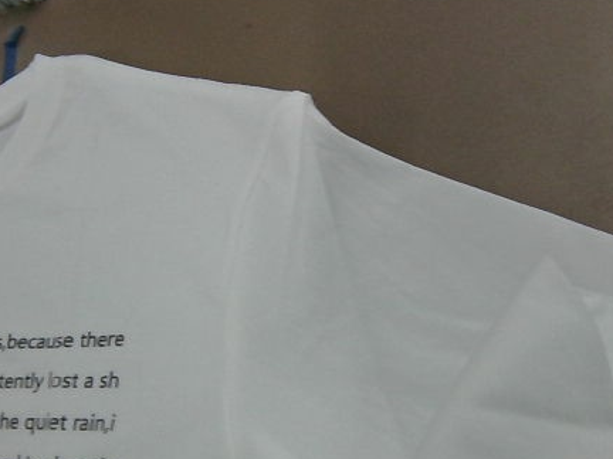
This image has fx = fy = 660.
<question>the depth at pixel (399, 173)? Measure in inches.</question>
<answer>13.4 inches</answer>
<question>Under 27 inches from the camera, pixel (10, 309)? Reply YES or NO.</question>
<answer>YES</answer>
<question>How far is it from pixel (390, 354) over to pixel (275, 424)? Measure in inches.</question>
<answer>2.5 inches</answer>
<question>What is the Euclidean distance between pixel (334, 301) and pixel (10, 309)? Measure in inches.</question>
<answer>7.9 inches</answer>
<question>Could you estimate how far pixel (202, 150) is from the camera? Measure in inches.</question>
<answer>15.2 inches</answer>
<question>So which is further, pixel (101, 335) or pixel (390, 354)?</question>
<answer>Pixel (101, 335)</answer>
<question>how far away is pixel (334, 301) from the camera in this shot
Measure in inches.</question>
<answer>12.8 inches</answer>
